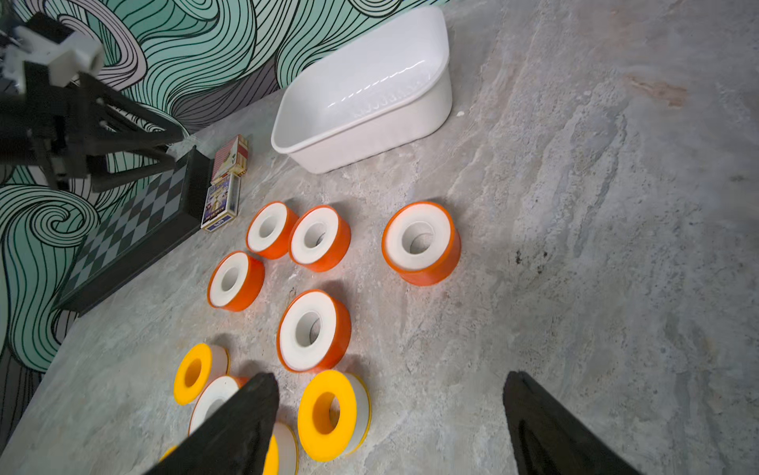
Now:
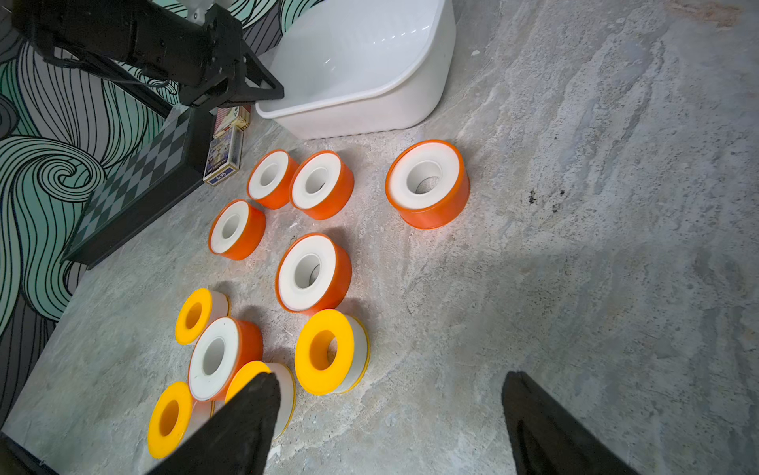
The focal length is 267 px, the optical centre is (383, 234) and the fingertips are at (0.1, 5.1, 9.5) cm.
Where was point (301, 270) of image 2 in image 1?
[301, 327]
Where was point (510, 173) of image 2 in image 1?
[497, 233]
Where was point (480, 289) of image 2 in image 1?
[475, 348]
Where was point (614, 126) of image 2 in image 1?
[588, 192]
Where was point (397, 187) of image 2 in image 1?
[393, 246]
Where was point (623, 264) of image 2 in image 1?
[603, 326]
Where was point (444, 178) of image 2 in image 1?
[437, 239]
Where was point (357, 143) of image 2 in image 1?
[353, 195]
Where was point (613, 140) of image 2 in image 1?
[587, 206]
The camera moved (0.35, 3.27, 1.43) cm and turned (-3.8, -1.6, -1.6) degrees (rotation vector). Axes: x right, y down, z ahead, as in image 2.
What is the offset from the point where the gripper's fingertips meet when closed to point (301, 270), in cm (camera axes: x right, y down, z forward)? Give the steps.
Same point in image 1: (301, 327)
Lens distortion: small, but non-square pixels can throw off triangulation
Depth by eye ≈ 25.5 cm
Right of the camera ≈ -7.9 cm
Down from the camera ≈ 3.2 cm
Offset = (right, down, depth) - fingertips = (-7.9, 3.2, 25.5) - (0.1, 5.1, 9.5) = (-8.0, -1.9, 16.0) cm
Would closing now pinch that exact spot? no
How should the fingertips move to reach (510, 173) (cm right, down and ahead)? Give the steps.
Same point in image 1: (497, 233)
Lens distortion: small, but non-square pixels can throw off triangulation
Depth by eye ≈ 21.4 cm
Right of the camera ≈ 10.1 cm
Down from the camera ≈ -4.5 cm
Offset = (right, down, depth) - fingertips = (10.1, -4.5, 21.4) - (0.1, 5.1, 9.5) = (10.0, -9.6, 11.9) cm
Would closing now pinch that exact spot? no
